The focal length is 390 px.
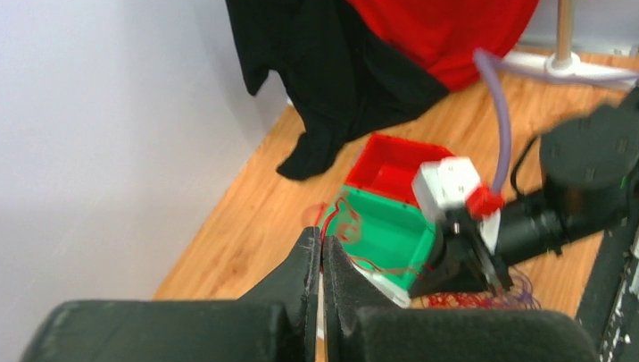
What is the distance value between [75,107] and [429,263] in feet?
1.89

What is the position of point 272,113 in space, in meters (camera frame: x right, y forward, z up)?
(-0.114, 0.947, 0.163)

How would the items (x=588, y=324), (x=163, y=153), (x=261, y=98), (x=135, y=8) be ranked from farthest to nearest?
(x=261, y=98) > (x=163, y=153) > (x=135, y=8) > (x=588, y=324)

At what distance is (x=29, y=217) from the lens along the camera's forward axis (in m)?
0.59

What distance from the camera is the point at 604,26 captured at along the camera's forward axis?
0.75 m

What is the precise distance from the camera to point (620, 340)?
48.3cm

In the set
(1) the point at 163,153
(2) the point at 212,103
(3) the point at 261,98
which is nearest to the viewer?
(1) the point at 163,153

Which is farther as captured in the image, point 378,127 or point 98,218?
point 378,127

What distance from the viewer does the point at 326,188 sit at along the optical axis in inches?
31.21

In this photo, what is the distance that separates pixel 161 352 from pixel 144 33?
73.4 cm

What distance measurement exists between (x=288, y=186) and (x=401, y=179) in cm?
24.3

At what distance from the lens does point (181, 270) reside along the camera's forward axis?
81.9 cm

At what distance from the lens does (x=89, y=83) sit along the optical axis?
24.09 inches

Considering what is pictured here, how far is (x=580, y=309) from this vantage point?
0.52 meters

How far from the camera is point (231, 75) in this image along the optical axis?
82.0 cm

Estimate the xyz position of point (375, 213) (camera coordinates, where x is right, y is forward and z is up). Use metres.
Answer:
(0.099, 0.685, -0.058)

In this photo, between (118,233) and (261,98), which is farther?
(261,98)

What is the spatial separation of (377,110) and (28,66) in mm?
602

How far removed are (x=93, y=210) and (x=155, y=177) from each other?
0.406 feet

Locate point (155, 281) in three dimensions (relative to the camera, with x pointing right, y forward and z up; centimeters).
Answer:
(-34.6, 80.9, -21.2)

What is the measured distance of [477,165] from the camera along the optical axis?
2.265 ft

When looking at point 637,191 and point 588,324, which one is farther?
point 588,324

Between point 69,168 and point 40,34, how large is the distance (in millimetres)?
201
